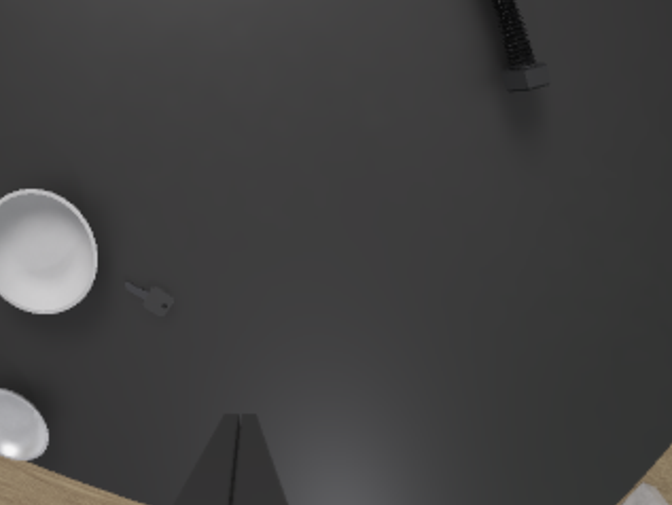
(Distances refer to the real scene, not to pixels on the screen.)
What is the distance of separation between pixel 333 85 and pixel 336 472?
0.33 metres

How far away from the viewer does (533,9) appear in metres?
0.31

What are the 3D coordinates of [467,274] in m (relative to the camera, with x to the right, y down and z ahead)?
(0.101, 0.015, 0.372)

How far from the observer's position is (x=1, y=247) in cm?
29.4

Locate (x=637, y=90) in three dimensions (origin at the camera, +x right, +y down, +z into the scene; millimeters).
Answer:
(243, -139, 340)

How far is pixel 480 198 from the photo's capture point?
35.2cm

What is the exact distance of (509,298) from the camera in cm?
38.6

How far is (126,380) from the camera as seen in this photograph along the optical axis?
35.5 cm

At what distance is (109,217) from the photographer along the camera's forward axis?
31.1 centimetres

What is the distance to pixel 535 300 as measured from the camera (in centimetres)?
39.1

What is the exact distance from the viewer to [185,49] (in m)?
0.28
